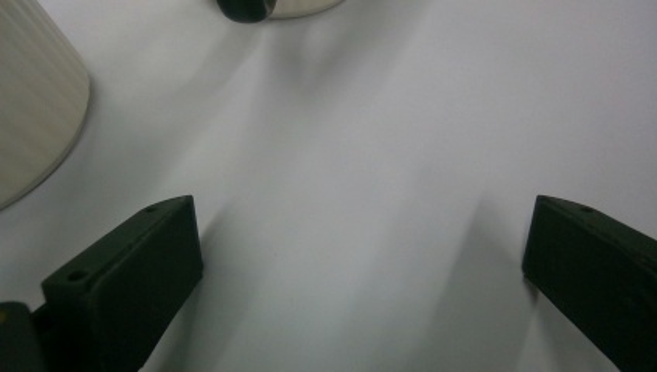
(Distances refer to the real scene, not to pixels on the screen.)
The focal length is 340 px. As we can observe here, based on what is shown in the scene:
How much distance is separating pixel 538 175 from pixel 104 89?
15.9 cm

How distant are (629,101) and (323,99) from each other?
0.403ft

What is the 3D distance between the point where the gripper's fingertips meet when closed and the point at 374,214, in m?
0.009

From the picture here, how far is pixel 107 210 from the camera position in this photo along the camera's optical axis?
0.10 metres

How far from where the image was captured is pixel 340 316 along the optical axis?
0.09 metres

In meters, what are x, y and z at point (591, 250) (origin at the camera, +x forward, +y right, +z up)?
(0.068, 0.054, -0.013)

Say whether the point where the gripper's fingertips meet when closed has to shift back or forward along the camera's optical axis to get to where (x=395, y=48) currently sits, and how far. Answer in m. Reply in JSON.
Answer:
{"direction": "forward", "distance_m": 0.027}

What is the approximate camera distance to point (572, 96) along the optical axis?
13.3cm

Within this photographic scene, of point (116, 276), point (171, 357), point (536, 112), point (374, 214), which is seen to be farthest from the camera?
point (536, 112)

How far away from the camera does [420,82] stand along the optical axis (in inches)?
5.22

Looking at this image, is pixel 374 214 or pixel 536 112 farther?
pixel 536 112

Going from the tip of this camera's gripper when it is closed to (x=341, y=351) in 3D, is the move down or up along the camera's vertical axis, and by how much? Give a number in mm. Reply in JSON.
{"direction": "down", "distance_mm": 36}

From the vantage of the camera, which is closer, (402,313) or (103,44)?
(402,313)

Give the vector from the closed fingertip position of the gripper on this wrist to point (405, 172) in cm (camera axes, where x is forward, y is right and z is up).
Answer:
(0.0, 1.6, 1.2)

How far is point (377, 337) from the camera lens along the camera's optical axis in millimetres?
90

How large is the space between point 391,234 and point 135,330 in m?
0.07

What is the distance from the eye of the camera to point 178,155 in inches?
4.42

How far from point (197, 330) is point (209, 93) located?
0.08m

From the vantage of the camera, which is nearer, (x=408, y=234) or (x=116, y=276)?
(x=116, y=276)

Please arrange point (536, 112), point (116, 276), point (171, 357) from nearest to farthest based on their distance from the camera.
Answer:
1. point (116, 276)
2. point (171, 357)
3. point (536, 112)

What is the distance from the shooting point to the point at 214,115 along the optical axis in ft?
0.40

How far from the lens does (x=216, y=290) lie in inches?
3.68

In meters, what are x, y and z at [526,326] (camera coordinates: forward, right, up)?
(0.093, 0.055, -0.039)

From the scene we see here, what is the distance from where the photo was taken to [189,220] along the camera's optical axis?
7.8 cm

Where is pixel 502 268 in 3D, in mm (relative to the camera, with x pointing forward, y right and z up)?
(100, 52, -25)

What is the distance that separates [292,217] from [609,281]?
0.08 metres

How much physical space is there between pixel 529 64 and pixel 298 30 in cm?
9.9
